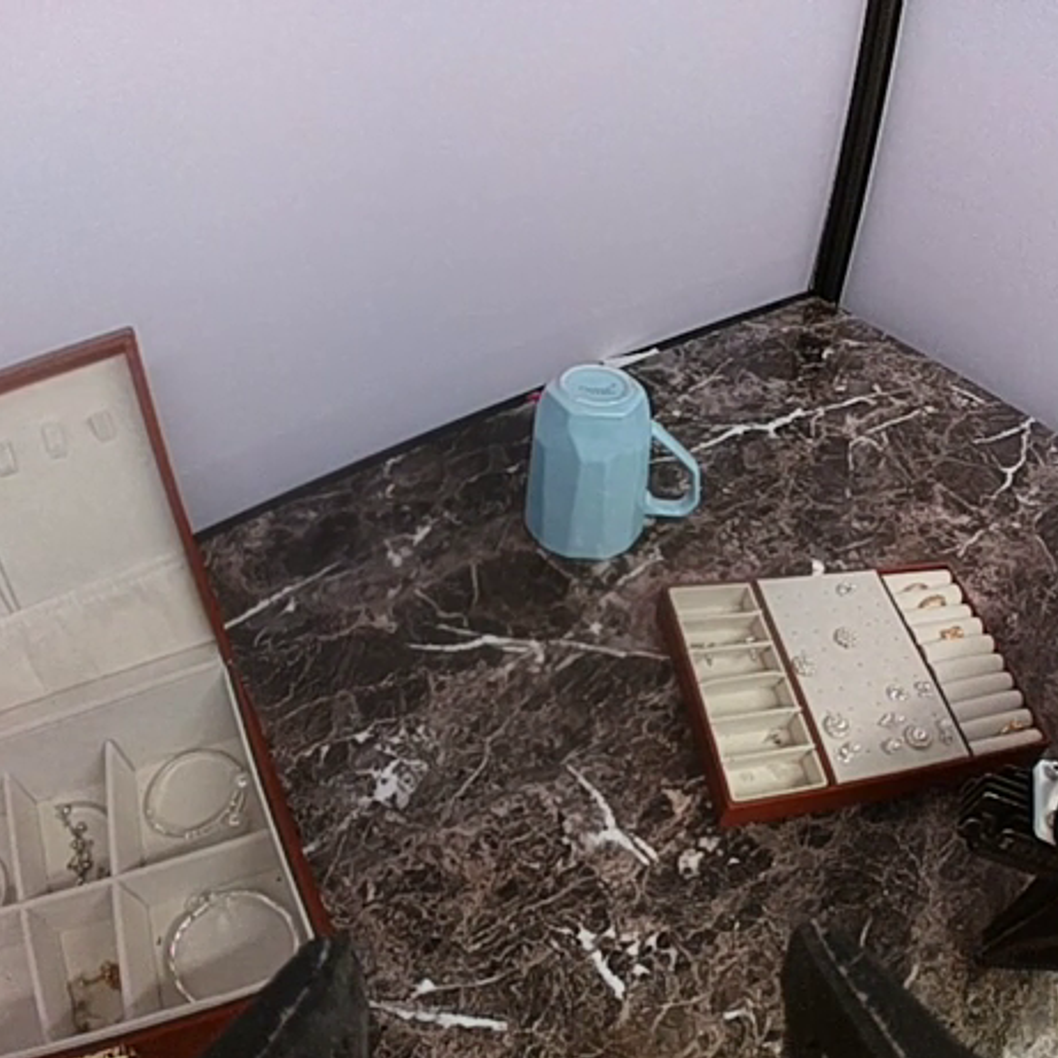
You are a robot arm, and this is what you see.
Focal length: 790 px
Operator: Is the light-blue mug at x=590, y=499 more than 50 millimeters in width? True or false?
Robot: True
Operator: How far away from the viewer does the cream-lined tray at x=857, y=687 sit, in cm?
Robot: 42.7 centimeters
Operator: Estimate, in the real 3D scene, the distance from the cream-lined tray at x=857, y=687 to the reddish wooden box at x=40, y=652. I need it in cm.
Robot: 44.3 centimeters
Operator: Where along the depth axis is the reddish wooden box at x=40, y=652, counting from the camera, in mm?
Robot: 338 millimeters
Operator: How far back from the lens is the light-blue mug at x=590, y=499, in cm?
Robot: 49.2 centimeters
